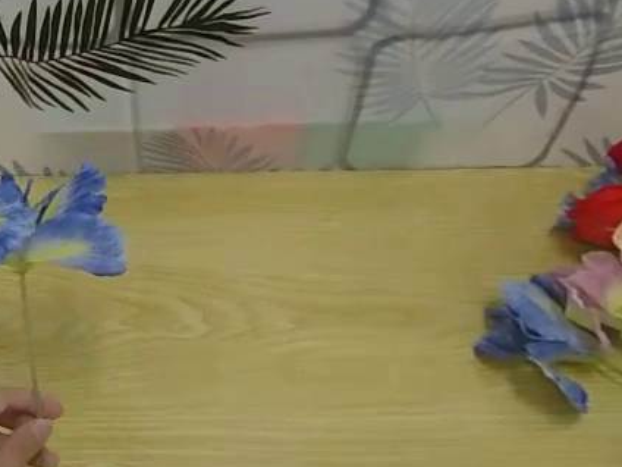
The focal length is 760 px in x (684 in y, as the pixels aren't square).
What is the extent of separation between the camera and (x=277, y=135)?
0.72m

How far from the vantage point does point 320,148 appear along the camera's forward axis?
739 mm

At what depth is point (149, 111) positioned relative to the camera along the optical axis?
65.9 centimetres

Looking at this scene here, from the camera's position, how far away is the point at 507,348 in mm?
655

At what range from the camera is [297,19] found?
1.951 ft

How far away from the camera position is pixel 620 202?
27.52 inches

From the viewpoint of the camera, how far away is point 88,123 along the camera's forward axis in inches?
25.91

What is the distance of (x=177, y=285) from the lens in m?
0.67

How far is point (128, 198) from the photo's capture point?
726 mm
